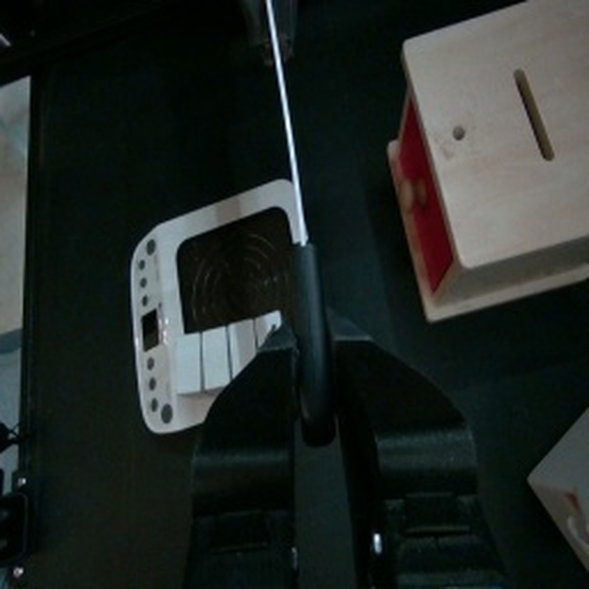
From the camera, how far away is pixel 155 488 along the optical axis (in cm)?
33.8

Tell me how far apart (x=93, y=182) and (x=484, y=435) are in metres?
0.466

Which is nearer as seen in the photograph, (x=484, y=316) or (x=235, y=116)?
(x=484, y=316)

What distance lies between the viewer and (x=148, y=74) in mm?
459

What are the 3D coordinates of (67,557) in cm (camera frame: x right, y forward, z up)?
(-21.2, 33.1, -18.4)

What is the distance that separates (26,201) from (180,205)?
0.654 feet

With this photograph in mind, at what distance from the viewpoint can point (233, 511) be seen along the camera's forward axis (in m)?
0.071

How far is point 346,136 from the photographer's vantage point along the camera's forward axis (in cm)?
40.3

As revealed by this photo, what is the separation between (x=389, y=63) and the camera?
420mm

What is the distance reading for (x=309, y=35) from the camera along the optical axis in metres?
0.446

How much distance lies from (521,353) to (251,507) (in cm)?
33.4

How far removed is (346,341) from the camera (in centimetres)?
11.1

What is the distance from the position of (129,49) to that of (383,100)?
0.334 metres

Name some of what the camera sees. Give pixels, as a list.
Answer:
- black handle (300, 288)

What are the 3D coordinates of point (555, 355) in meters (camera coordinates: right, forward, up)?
(0.234, 0.323, -0.042)

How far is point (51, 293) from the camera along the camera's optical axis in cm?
40.1

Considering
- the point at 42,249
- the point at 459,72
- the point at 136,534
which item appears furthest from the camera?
the point at 42,249
